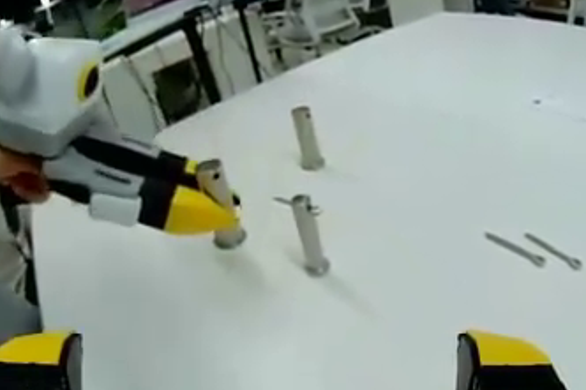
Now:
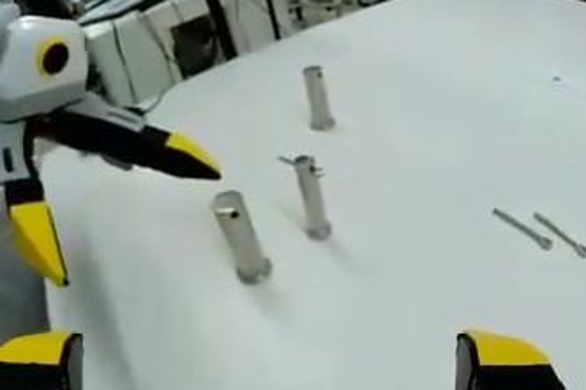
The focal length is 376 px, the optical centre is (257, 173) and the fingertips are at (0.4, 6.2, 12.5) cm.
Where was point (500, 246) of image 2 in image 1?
[493, 267]
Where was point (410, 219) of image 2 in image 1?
[404, 250]
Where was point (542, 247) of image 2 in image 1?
[535, 265]
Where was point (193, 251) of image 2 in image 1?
[193, 289]
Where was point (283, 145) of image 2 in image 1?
[276, 186]
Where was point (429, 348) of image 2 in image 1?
[426, 370]
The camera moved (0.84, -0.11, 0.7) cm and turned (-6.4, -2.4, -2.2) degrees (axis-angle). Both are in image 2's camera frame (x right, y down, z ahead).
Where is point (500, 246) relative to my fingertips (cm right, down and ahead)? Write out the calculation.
Match in image 1: (493, 267)
Lens distortion: too large to triangulate
Depth ≈ 20.6 cm
Right of the camera ≈ 16.0 cm
Down from the camera ≈ 4.8 cm
Offset = (right, down, depth) - fingertips = (16.0, 4.8, 20.6) - (0.4, 6.2, 12.5) = (15.6, -1.4, 8.1) cm
Between the fingers? no
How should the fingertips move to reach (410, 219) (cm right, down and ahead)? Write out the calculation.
Match in image 1: (404, 250)
Lens distortion: small
Without the rotation = (404, 250) rotated by (6.4, 2.4, 2.2) degrees = (417, 214)
Shift in x = 417 - 410 = 7 px, too small to triangulate
Depth ≈ 24.9 cm
Right of the camera ≈ 10.8 cm
Down from the camera ≈ 3.3 cm
Offset = (right, down, depth) - fingertips = (10.8, 3.3, 24.9) - (0.4, 6.2, 12.5) = (10.4, -2.9, 12.4) cm
Between the fingers? no
